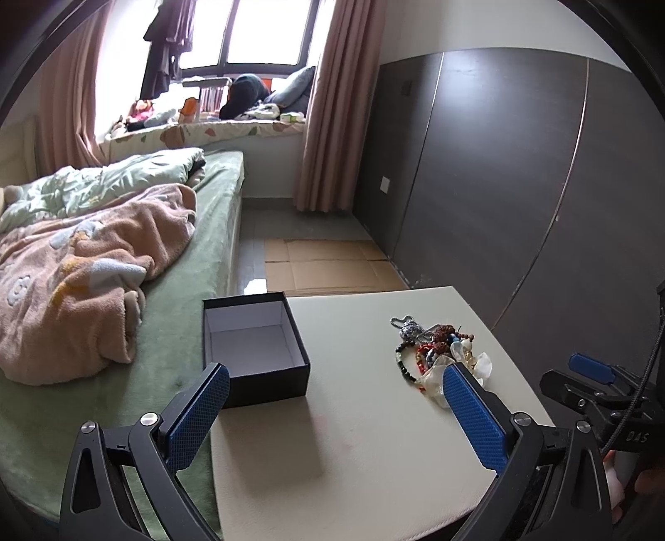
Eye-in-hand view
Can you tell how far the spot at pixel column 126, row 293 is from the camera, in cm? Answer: 26.2 cm
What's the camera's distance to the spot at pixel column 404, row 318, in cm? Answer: 39.5 cm
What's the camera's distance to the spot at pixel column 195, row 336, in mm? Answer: 303 mm
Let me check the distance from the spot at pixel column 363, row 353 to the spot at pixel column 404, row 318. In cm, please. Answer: 10.4 cm
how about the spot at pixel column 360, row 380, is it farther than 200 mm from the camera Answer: yes
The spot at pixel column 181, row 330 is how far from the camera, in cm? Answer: 30.3 cm
